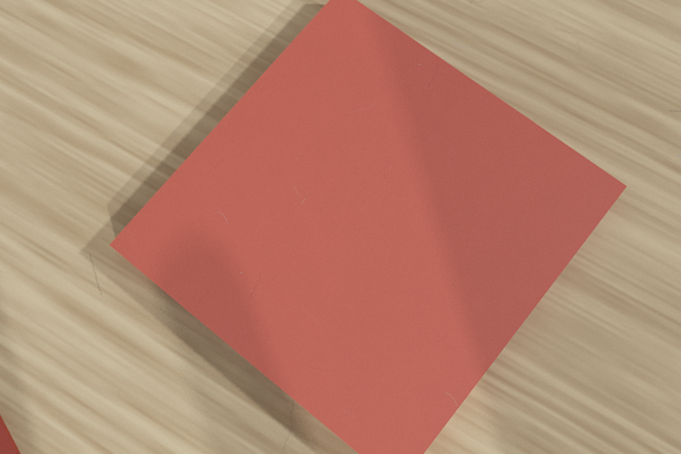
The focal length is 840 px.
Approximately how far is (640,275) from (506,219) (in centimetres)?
4.2

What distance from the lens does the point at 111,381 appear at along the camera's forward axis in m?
0.235

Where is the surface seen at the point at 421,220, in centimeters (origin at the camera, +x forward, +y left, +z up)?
(23.4, -2.3, 0.2)

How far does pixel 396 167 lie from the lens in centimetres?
23.8

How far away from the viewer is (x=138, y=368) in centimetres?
23.6

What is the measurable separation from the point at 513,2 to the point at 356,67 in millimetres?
56

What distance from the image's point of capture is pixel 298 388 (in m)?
0.222

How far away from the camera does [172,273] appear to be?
233 millimetres

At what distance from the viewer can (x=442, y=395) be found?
0.722ft

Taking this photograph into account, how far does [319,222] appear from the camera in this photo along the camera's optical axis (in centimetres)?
23.5

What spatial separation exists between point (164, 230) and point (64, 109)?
56 millimetres

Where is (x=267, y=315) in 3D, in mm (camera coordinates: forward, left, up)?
(228, 20, -24)

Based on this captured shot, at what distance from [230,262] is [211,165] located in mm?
30

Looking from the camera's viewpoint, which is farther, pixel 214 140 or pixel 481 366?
pixel 214 140

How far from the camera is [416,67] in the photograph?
0.247 metres

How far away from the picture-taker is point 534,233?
0.758 ft

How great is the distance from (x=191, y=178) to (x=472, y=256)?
0.083 m

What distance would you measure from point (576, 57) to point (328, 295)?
106mm

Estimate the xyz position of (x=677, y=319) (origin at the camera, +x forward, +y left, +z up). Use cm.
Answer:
(23.2, -9.3, -2.6)
